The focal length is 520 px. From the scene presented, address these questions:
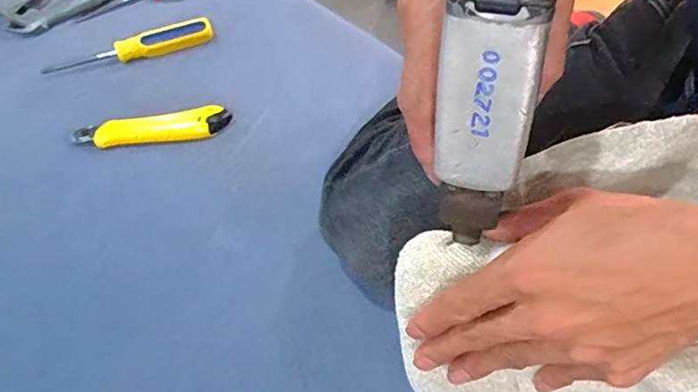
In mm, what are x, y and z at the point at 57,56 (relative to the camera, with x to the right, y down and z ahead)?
(-356, -172, 669)

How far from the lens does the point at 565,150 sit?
30.0cm

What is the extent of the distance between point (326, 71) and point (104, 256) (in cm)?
32.1

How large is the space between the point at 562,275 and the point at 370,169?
0.209 m

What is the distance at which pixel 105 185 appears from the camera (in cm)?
56.0

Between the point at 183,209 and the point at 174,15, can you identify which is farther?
the point at 174,15

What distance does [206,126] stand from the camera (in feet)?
1.892

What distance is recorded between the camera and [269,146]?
573 millimetres

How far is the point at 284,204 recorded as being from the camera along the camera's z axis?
524mm

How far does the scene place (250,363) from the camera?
0.454 metres

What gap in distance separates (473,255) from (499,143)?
7.7 cm

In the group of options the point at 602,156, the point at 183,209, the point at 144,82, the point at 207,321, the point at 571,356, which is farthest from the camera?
the point at 144,82

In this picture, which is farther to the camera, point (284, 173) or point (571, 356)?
point (284, 173)

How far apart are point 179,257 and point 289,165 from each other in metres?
0.141

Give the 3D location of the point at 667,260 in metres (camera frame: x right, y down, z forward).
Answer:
(0.133, 0.027, 0.210)

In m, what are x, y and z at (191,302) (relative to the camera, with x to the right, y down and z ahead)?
(-0.140, 0.096, 0.482)

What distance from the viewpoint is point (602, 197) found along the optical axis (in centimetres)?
23.7

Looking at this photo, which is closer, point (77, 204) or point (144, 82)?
point (77, 204)

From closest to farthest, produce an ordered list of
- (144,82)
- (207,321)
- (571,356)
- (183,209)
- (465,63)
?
1. (465,63)
2. (571,356)
3. (207,321)
4. (183,209)
5. (144,82)

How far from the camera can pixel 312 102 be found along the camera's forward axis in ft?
2.013

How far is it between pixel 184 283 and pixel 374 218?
0.203 metres

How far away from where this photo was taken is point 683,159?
0.295 metres

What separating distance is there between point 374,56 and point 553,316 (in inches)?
18.80
